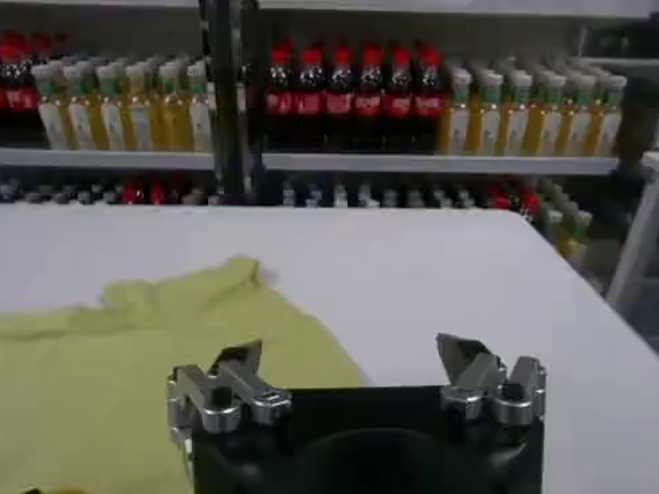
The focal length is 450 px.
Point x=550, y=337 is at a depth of 38.4 cm.
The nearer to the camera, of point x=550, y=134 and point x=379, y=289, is point x=379, y=289.
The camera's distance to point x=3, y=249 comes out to 51.6 cm.
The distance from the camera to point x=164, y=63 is 111.1 cm.
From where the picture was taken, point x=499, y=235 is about 56.9 cm away.
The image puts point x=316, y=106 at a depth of 106.2 cm.
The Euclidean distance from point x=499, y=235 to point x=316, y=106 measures 63.8 cm.
